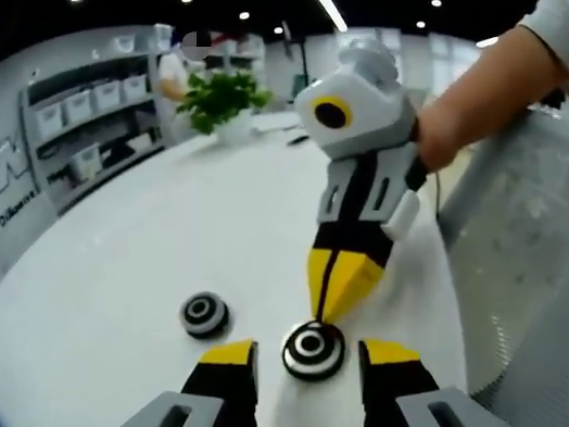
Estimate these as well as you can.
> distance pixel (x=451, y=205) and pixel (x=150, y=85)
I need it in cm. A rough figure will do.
284 cm
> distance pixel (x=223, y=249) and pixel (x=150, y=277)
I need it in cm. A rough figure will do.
10 cm
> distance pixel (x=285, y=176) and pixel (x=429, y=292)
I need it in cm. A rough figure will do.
34 cm
